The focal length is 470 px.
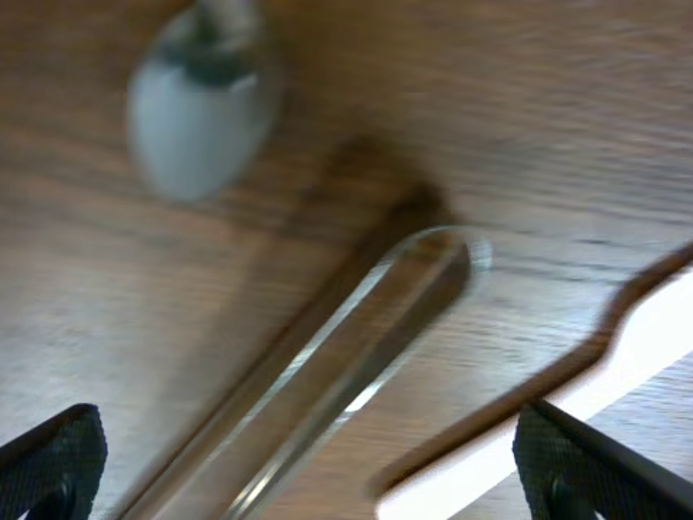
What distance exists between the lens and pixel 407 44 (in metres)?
0.099

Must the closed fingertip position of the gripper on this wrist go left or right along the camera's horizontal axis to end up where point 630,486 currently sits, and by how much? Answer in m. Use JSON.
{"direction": "right", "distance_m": 0.046}

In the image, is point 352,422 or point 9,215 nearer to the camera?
point 9,215

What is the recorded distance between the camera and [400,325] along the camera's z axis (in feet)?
0.437

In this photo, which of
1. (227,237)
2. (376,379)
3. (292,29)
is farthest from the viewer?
(376,379)

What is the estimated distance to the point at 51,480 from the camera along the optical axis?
0.243ft

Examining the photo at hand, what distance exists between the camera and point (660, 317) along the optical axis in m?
0.131

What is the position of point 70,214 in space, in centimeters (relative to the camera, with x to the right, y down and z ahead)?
(-7.0, -1.1, 11.3)

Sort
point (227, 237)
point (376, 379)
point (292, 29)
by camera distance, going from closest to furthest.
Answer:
point (292, 29), point (227, 237), point (376, 379)

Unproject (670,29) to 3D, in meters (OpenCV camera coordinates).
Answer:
(0.067, -0.048, 0.101)

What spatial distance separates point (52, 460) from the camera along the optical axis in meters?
0.074

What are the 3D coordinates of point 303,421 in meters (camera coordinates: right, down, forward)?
(-0.014, 0.052, 0.149)

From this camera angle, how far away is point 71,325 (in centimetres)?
12.8

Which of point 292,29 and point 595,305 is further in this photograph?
point 595,305

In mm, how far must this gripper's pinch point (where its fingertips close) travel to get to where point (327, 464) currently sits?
74

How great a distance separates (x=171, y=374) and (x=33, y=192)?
6.3 cm

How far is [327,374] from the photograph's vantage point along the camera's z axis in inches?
5.54

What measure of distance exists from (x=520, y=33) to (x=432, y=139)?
2.7cm

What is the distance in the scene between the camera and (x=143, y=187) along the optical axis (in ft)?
0.363

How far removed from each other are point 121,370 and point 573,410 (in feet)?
0.448

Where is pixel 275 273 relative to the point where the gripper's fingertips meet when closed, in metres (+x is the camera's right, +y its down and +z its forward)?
(-0.011, -0.030, 0.029)

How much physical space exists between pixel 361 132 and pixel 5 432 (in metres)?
0.151

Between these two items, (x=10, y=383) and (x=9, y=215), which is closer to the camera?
(x=9, y=215)

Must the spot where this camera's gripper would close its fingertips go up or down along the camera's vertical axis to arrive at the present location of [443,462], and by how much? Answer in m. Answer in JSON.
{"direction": "down", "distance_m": 0.034}

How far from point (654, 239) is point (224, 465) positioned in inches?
5.75

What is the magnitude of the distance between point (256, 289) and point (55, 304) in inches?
2.24

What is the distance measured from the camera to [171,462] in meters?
0.156
